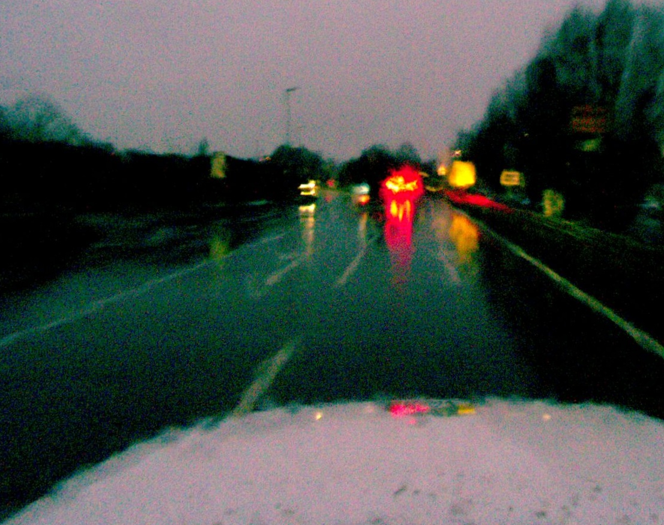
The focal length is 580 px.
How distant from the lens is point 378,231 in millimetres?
33542

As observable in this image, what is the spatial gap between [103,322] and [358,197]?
26.8 meters

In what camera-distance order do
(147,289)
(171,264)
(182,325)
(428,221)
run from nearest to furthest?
(182,325)
(147,289)
(171,264)
(428,221)

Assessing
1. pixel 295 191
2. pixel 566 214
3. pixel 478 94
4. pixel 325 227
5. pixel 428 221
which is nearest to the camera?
pixel 566 214

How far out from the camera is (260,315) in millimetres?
7128

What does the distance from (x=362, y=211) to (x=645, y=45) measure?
18940 millimetres

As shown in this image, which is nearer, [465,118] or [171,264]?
[171,264]

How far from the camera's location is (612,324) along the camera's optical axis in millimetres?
6107

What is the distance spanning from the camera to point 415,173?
2474 inches

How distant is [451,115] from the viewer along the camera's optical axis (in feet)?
145

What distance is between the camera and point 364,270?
3380 centimetres

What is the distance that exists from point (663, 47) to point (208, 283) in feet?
93.3

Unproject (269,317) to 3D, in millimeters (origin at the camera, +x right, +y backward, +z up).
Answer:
(-665, -6986, -584)

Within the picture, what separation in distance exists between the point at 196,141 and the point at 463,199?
2074 centimetres

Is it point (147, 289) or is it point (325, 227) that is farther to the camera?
point (325, 227)

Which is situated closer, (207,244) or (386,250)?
(386,250)

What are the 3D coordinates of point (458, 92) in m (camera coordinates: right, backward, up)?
(9.97, -43.70, 13.12)

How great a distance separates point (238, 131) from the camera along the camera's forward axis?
119 feet

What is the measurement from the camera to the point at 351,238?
33.6 m

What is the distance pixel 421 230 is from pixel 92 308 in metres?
57.3

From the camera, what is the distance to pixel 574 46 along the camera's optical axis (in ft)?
56.3

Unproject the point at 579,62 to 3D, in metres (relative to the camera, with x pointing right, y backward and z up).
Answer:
(7.97, -17.15, 6.31)

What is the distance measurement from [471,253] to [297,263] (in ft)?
119
